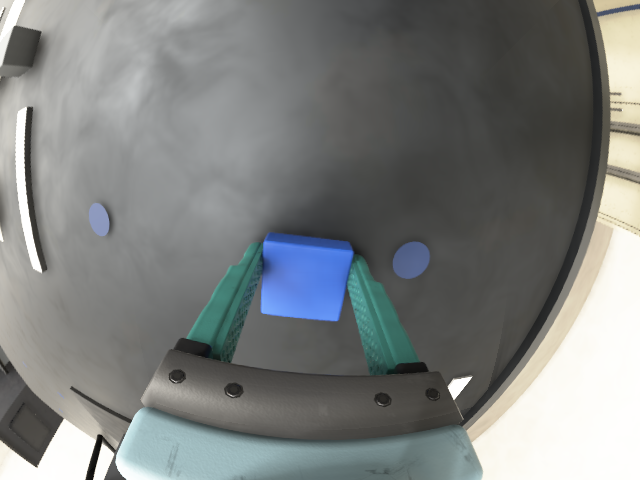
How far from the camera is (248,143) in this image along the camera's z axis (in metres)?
0.138

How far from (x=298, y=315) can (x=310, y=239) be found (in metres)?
0.054

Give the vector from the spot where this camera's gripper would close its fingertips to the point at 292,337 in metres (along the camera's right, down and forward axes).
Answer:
(-0.014, 0.069, 0.025)

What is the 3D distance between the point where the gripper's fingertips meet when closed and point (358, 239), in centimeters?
3.9

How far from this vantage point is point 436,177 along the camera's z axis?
0.149 metres

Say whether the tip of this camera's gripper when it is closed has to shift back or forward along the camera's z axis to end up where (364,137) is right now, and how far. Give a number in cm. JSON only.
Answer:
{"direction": "back", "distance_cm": 2.8}

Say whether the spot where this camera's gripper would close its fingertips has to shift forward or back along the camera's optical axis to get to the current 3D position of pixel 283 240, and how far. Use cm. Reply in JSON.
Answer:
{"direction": "back", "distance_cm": 2.0}

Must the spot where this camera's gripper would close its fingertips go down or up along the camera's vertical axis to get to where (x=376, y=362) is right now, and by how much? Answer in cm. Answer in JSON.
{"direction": "down", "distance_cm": 3.5}

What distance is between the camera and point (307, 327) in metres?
0.189

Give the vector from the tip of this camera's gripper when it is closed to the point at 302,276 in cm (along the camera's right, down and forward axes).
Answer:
(-0.2, 0.9, -1.6)

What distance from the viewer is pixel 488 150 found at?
0.466ft

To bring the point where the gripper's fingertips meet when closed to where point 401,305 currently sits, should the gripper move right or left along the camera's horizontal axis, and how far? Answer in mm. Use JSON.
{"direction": "right", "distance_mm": 76}

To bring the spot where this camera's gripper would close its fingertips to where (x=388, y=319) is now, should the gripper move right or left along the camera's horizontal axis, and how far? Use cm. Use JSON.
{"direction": "right", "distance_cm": 4.0}

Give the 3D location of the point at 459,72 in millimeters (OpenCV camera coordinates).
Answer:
(98, -118, 122)

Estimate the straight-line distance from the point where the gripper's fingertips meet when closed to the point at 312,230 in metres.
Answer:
0.022

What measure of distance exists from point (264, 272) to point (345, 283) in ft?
0.172

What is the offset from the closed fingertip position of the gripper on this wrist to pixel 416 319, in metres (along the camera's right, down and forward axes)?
(0.094, 0.056, 0.025)

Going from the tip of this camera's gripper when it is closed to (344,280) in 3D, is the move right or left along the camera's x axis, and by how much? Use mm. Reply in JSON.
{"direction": "right", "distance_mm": 25}

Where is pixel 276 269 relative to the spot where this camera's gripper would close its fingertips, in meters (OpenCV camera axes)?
(-0.018, 0.005, -0.018)

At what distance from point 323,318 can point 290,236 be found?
0.062 m
